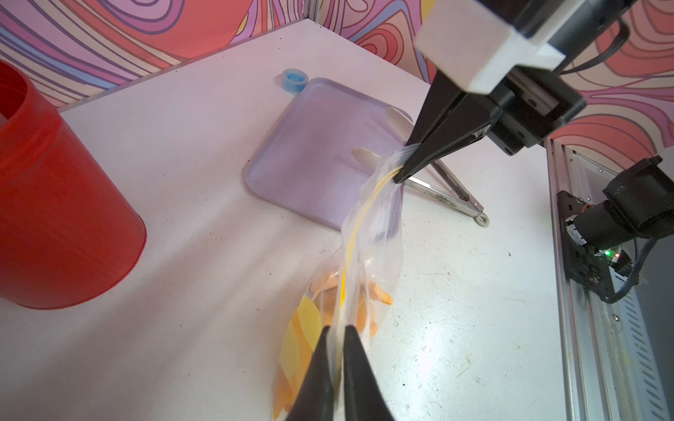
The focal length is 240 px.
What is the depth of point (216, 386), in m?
0.202
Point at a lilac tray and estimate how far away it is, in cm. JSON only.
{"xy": [305, 173], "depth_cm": 35.5}
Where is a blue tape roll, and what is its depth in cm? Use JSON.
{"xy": [293, 78], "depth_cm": 46.9}
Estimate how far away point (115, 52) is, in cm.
35.4
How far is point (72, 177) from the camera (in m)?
0.156
